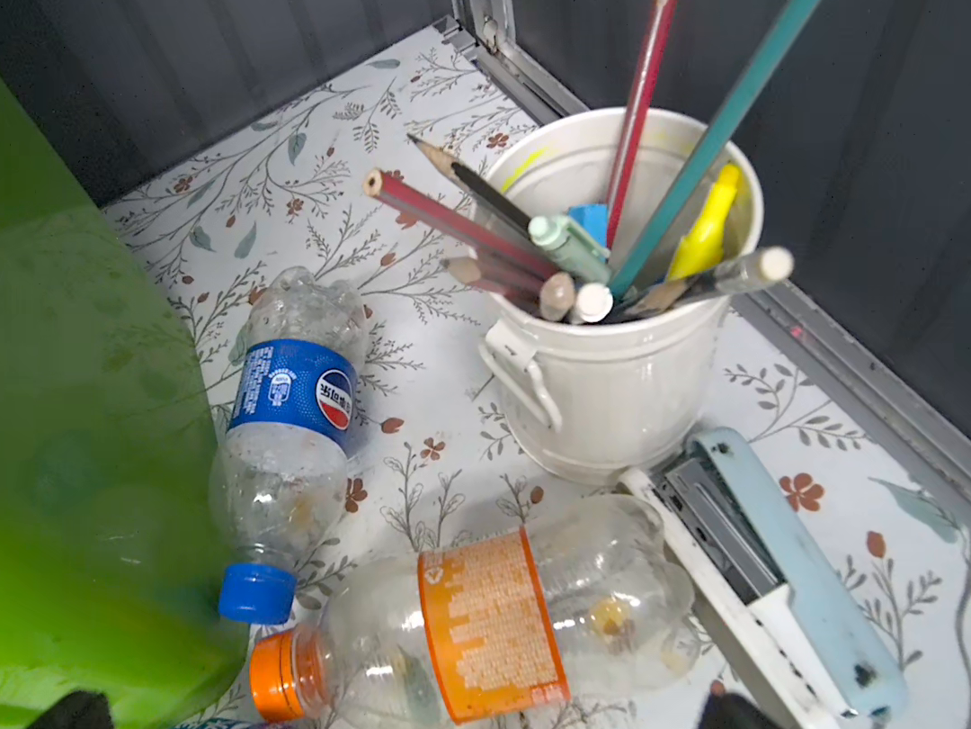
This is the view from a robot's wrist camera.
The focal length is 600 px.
If the blue-capped bottle @ x=277, y=481 were moved slightly rightward in the frame, would it get farther from the stapler @ x=805, y=650 in the image?
Answer: no
If motion from the stapler @ x=805, y=650's position to the blue-capped bottle @ x=277, y=481's position continued one more equal step, would it end up to the left or right of the blue-capped bottle @ x=277, y=481?
Answer: left
